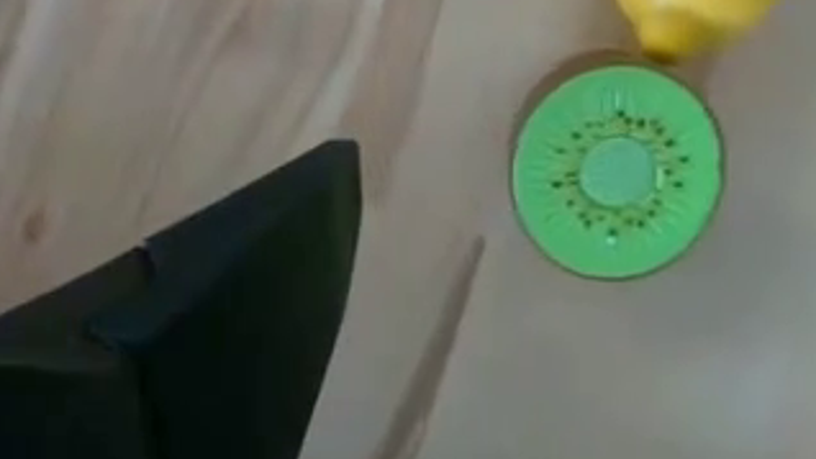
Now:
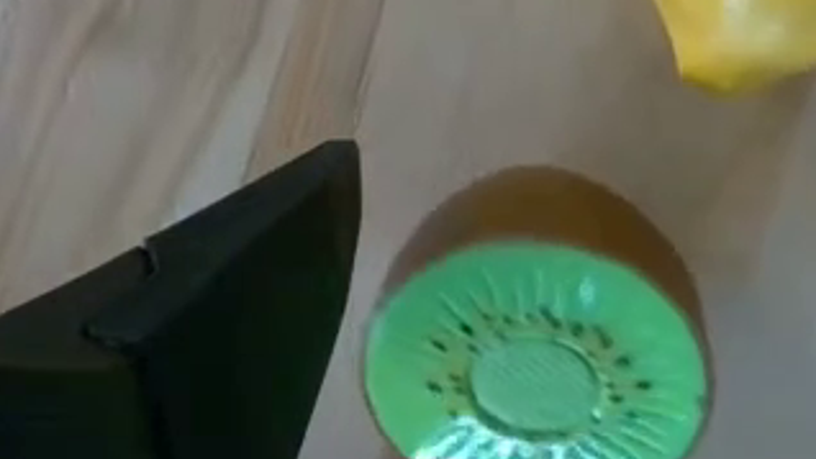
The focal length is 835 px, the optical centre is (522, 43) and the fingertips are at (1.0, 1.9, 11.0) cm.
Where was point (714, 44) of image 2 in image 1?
[663, 29]
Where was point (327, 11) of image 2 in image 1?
[397, 21]
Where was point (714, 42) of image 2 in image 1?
[663, 27]
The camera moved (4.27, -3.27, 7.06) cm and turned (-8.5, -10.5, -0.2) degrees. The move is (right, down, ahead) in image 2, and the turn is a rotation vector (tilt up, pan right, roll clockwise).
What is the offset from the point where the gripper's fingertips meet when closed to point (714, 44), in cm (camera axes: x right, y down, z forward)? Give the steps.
In image 1: (663, 29)
Lens distortion: small
With the camera's turn undone = (663, 29) rotated by (8.5, 10.5, 0.2) degrees = (831, -100)
Disparity in y = -100 - 44 = -144 px
Pixels from centre = -100 - 43 = -143 px
Depth = (focal length × move down - pixels from centre × move ahead) / disparity = (835 × (-3.27) - (-143) × 7.06) / (-144) = (-2730.45 - (-1009.58)) / (-144) = -1720.87 / (-144) = 12.0 cm
Right of the camera = (x - centre x) × depth / focal length = (714 - 522) × 12.0 / 835 = 2.8 cm
Down from the camera = (y - centre y) × depth / focal length = (44 - 43) × 12.0 / 835 = 0.0 cm
From the fingertips = (right, down, depth) - fingertips = (2.8, 0.0, 12.0) - (1.0, 1.9, 11.0) = (1.8, -1.9, 1.0) cm
Between the fingers? no
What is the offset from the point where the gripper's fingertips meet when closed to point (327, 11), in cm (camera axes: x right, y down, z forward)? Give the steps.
In image 1: (397, 21)
Lens distortion: small
With the camera's turn undone = (397, 21) rotated by (8.5, 10.5, 0.2) degrees = (551, -104)
Disparity in x = 551 - 327 = 224 px
Pixels from centre = 551 - 522 = 29 px
Depth = (focal length × move right - pixels from centre × move ahead) / disparity = (835 × 4.27 - 29 × 7.06) / 224 = (3565.45 - 204.74) / 224 = 3360.71 / 224 = 15.0 cm
Right of the camera = (x - centre x) × depth / focal length = (327 - 522) × 15.0 / 835 = -3.5 cm
Down from the camera = (y - centre y) × depth / focal length = (11 - 43) × 15.0 / 835 = -0.6 cm
From the fingertips = (right, down, depth) - fingertips = (-3.5, -0.6, 15.0) - (1.0, 1.9, 11.0) = (-4.5, -2.5, 4.0) cm
Between the fingers? no
